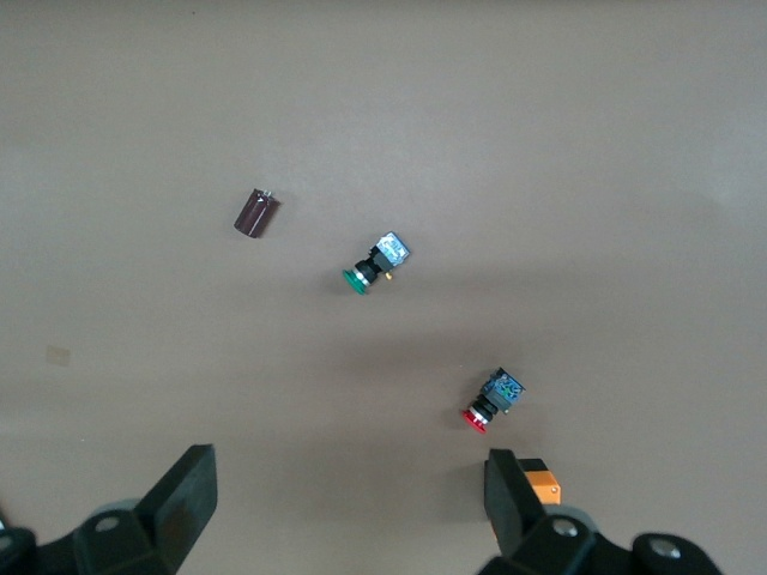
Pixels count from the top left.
Compute the displacement from the fingertips to the purple cylinder in the end-effector frame. In centimetres, please. 13.4 left, then 10.4 up, then 38.4 forward
Compute the displacement from the fingertips to the green-capped switch at (374, 266) in the end-effector frame. In centimetres, please. 0.0 right, then 4.2 up, then 38.6 forward
Left or right of the gripper: the red-capped switch at (491, 404)? right
How much farther forward along the approach axis is the red-capped switch at (491, 404) than the fingertips, in centimetres? Digits only. 39.0
